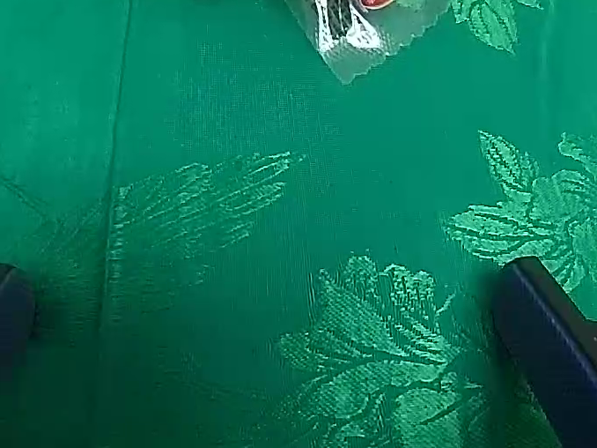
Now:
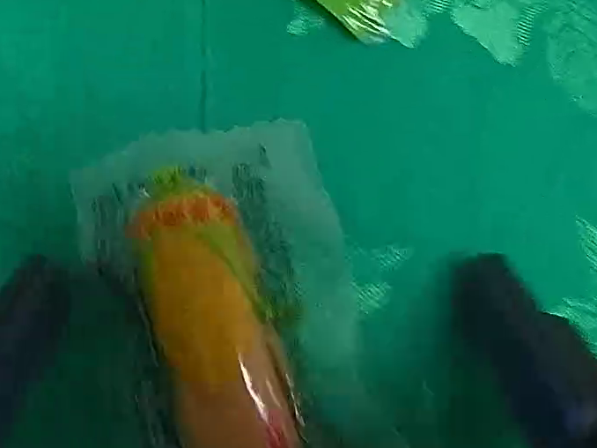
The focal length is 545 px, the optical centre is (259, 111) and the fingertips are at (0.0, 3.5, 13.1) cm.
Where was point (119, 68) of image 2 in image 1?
[61, 24]
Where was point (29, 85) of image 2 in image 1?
out of view
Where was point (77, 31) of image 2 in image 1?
out of view
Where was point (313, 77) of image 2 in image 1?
[222, 26]
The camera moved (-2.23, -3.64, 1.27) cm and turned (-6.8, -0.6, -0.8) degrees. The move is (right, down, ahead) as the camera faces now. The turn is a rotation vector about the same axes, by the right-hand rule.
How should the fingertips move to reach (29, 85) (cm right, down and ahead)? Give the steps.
In image 1: out of view, so can't triangulate
Depth by eye ≈ 14.3 cm
Right of the camera ≈ -6.4 cm
Down from the camera ≈ -0.7 cm
From the fingertips = (right, down, depth) − fingertips = (-6.4, -0.7, 14.3) − (0.0, 3.5, 13.1) = (-6.4, -4.2, 1.2) cm
Is that point where the fingertips would close? no
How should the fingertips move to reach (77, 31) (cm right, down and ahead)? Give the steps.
In image 1: out of view, so can't triangulate
Depth by eye ≈ 15.2 cm
Right of the camera ≈ -5.3 cm
Down from the camera ≈ -2.4 cm
From the fingertips = (right, down, depth) − fingertips = (-5.3, -2.4, 15.2) − (0.0, 3.5, 13.1) = (-5.3, -5.9, 2.1) cm
Is that point where the fingertips would close? no
